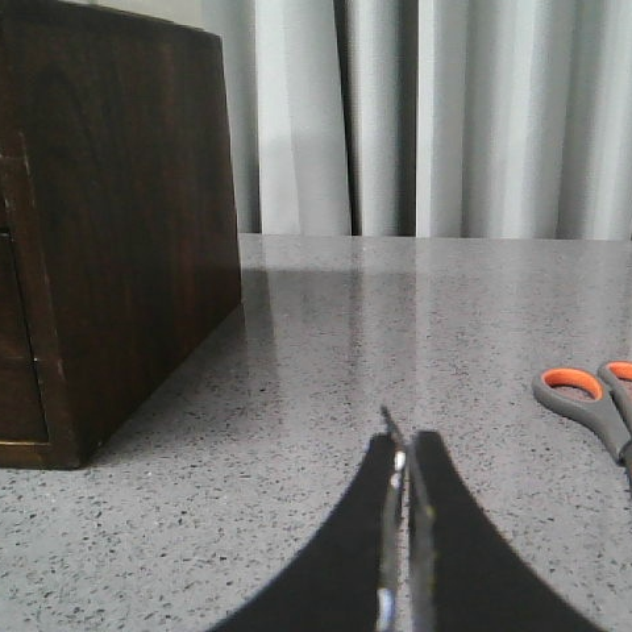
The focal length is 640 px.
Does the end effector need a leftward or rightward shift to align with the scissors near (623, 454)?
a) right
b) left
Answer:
a) right
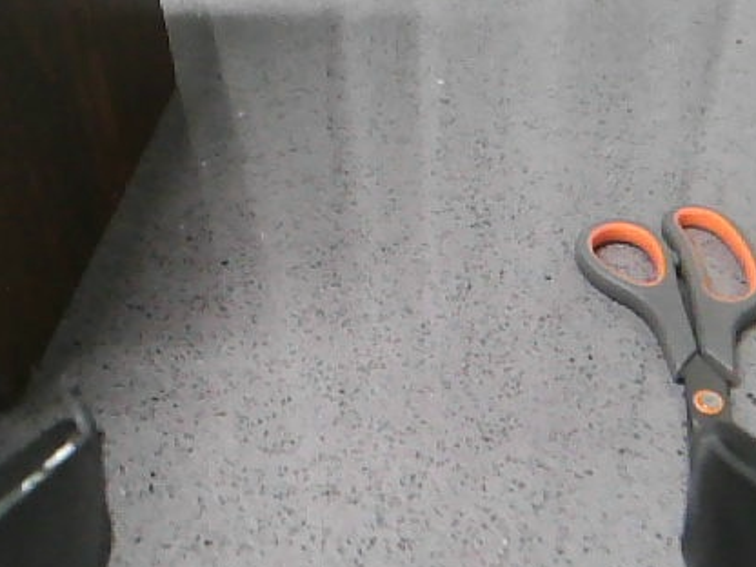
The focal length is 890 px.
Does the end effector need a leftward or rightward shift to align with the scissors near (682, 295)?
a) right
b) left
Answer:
a) right
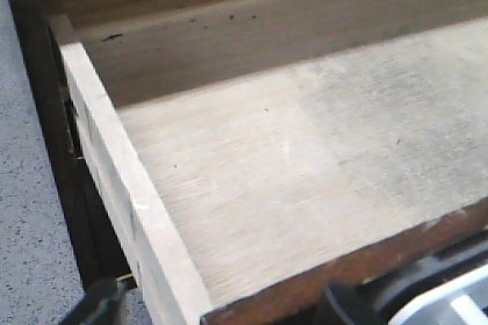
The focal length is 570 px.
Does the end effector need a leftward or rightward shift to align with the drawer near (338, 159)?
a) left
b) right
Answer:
b) right
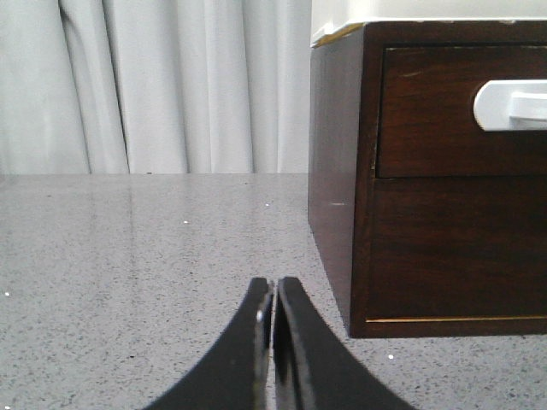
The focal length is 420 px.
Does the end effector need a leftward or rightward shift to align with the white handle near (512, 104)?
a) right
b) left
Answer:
a) right
